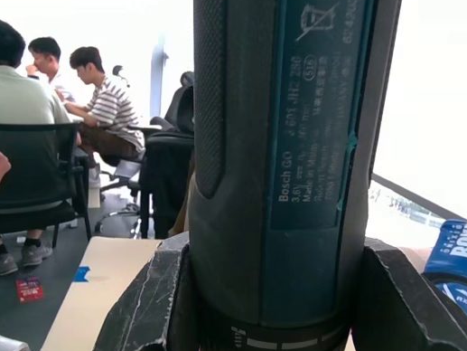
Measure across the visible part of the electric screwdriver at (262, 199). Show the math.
Physical span ≈ 3.3 cm
Opposite edges: (192, 197), (367, 202)
Span in the image = √((367 − 192)² + (202 − 197)²) = 175 px
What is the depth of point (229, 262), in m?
0.067
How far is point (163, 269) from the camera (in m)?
0.070
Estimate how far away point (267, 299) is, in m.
0.068
